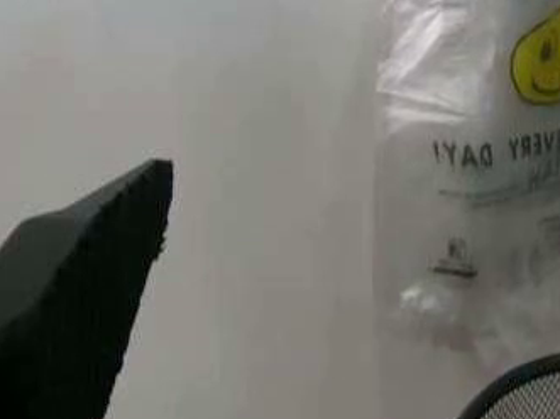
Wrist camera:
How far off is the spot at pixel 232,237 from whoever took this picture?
53.0 cm
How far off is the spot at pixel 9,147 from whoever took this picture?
52.5 cm
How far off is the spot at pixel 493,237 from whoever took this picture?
43.0 cm
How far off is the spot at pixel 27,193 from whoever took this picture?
53.6 cm
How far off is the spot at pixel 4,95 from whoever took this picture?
51.2 cm
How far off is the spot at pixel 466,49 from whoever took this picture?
40.5 cm
